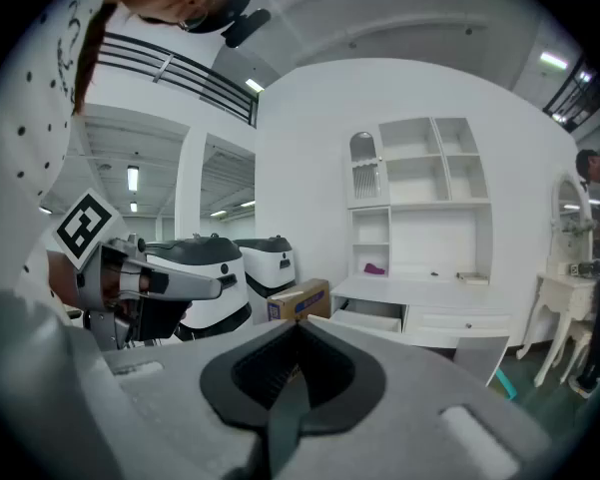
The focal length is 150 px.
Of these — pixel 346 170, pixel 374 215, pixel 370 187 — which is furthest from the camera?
pixel 374 215

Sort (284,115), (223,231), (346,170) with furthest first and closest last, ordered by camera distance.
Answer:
(223,231) > (284,115) > (346,170)

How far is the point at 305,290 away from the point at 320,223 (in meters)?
0.685

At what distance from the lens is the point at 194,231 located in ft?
4.394

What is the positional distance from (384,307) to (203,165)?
134.45 inches

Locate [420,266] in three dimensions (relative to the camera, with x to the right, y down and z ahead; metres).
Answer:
(0.928, 0.201, 0.970)

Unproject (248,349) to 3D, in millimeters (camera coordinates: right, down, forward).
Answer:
(-26, 56, 64)

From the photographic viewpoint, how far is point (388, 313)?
1004mm

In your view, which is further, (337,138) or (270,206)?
(270,206)

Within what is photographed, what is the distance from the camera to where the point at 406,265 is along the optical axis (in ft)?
3.383

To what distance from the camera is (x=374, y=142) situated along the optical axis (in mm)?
915

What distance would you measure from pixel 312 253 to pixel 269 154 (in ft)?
4.765

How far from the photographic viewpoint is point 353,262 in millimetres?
1070

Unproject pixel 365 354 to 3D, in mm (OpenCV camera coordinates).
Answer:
(32, 56, 59)

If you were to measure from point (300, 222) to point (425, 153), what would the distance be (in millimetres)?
1316

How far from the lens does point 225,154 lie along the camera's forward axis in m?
2.180

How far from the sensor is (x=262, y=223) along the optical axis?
6.330 ft

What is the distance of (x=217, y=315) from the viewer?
0.625 meters

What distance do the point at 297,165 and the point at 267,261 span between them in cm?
113.3

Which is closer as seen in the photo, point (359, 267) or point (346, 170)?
point (346, 170)

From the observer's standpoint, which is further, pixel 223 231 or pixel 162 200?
pixel 223 231

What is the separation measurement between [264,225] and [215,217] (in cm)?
503.8

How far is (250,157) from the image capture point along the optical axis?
6.928 feet
